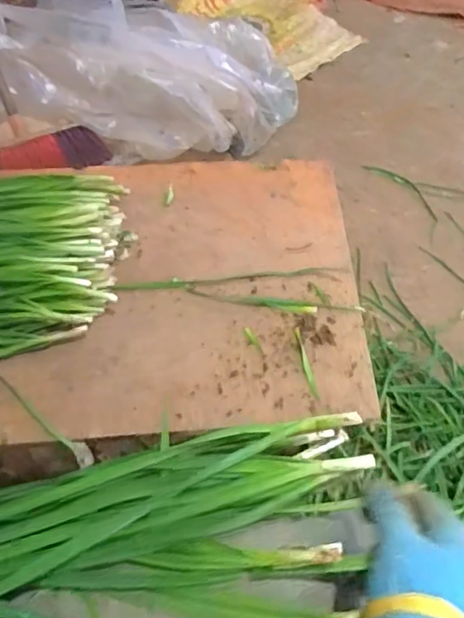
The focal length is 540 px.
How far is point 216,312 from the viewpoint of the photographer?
0.609 meters

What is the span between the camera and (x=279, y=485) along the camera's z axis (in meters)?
0.373

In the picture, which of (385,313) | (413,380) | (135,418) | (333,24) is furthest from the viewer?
(333,24)

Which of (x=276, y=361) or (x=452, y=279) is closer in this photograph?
(x=276, y=361)

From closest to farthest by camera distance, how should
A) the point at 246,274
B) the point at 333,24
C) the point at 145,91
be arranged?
the point at 246,274 < the point at 145,91 < the point at 333,24

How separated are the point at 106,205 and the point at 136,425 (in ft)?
0.951

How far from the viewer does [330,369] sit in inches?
21.94

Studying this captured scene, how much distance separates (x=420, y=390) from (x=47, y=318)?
1.961 feet

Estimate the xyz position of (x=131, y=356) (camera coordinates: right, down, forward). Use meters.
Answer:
(-0.098, 0.045, 0.578)

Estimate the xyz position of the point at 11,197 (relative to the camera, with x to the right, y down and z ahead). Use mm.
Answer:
(-260, -138, 675)

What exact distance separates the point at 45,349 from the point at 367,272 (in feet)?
2.179

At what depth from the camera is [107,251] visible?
25.17 inches

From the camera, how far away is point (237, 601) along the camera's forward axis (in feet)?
1.109

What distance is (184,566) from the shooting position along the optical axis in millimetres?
350

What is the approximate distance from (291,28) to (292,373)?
1.430 metres

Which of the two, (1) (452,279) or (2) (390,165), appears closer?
(1) (452,279)

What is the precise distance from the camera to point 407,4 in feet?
5.652

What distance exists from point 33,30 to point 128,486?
3.735 feet

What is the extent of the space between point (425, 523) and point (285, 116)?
3.856 ft

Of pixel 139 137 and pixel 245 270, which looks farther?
pixel 139 137

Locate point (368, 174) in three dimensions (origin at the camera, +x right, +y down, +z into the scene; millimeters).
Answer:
(334, -327, 1252)

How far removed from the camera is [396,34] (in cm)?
159.9

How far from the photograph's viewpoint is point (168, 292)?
24.63 inches
